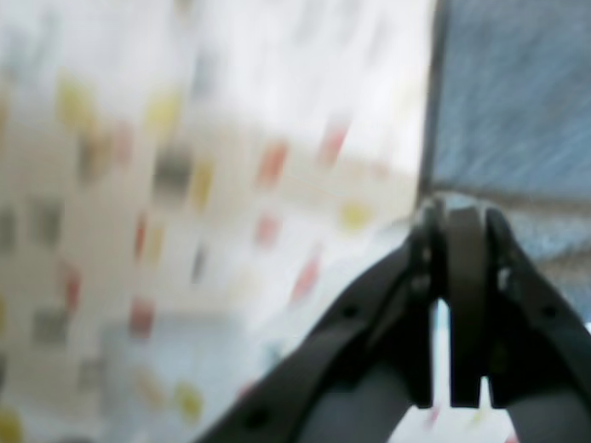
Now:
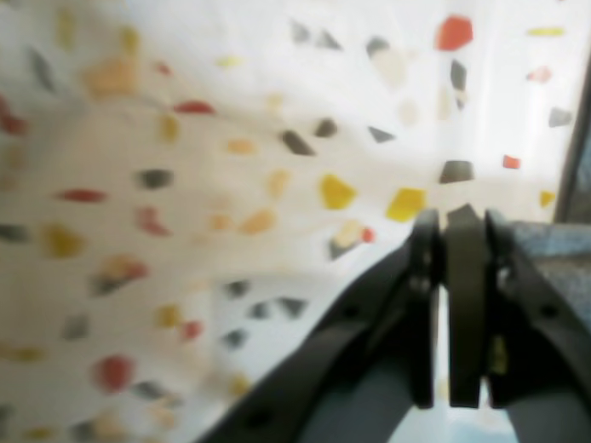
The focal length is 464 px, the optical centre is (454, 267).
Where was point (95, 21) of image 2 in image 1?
out of view
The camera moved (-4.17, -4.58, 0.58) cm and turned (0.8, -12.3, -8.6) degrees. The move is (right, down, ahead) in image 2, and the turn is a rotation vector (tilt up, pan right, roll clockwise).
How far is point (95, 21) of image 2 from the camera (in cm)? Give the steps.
Match in image 1: out of view, so can't triangulate
Depth by eye ≈ 16.0 cm
